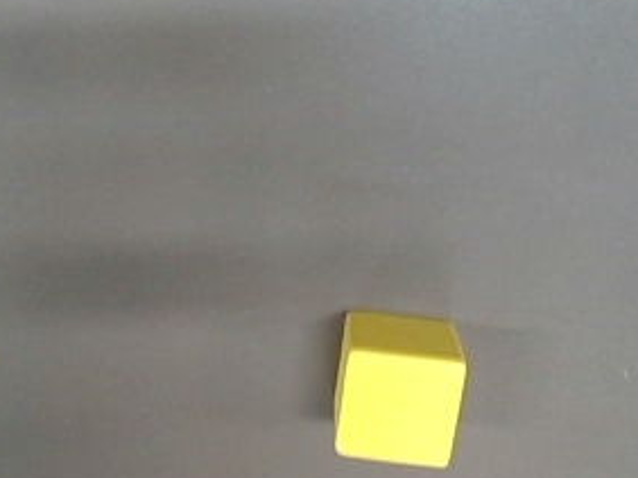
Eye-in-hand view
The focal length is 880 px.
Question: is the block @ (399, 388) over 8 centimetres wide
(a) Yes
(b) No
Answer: (b)

